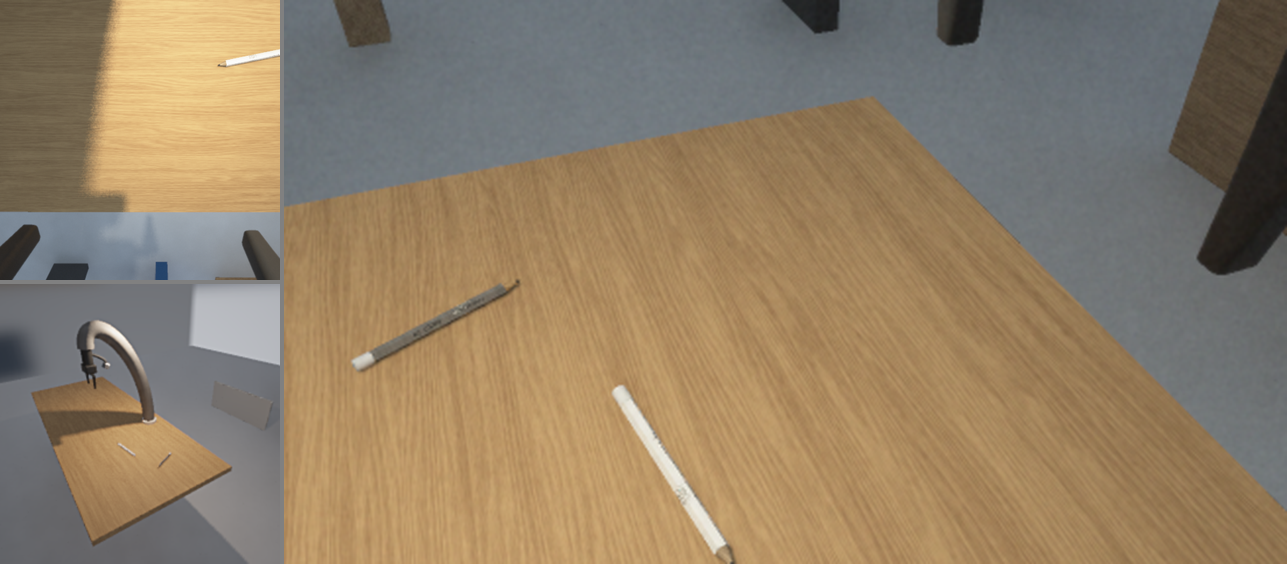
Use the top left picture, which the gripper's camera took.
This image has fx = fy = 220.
**Question:** Side offset from my fingertips to the pencil? Use cm. Use a full sentence.
**Answer:** The lateral offset of the pencil from the gripper fingertips is 17 centimetres to the right.

**Question:** Compute the distance along the gripper's forward axis from the finger tips to the pencil. Use cm. Use a full sentence.
**Answer:** The approach depth from the fingertips to the pencil is about 30 centimetres.

